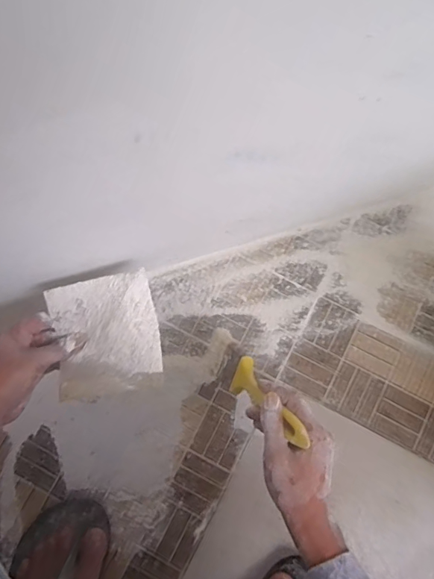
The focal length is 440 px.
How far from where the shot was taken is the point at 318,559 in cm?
39.4

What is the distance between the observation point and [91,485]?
58.3cm

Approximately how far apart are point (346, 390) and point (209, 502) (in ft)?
0.769

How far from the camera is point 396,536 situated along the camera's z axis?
581mm

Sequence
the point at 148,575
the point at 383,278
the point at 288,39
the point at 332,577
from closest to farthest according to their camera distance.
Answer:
the point at 332,577 → the point at 148,575 → the point at 383,278 → the point at 288,39

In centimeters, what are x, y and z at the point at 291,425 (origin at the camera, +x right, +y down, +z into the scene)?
(7.3, 13.2, 43.1)

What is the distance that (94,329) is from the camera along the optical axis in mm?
506

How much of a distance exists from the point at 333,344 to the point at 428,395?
0.144 metres

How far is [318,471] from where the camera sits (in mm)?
418

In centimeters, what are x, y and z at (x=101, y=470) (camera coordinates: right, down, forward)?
(-15.3, 23.9, 58.9)

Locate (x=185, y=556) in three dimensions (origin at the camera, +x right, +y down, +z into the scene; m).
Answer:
(-0.040, 0.342, 0.568)

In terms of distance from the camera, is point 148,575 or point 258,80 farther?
point 258,80

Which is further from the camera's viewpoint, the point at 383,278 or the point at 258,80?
the point at 258,80

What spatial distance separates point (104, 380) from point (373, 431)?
0.367 metres

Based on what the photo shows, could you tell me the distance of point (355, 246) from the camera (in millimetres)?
646

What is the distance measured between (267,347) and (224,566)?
0.283 metres

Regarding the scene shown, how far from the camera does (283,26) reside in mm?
696

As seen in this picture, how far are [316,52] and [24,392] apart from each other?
666 millimetres

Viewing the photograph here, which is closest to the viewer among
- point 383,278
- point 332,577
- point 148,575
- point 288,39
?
point 332,577

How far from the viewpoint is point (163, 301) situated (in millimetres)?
628

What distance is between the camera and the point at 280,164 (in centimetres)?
77.1

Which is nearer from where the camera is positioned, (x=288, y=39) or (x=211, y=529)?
(x=211, y=529)

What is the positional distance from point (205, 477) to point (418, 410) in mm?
301
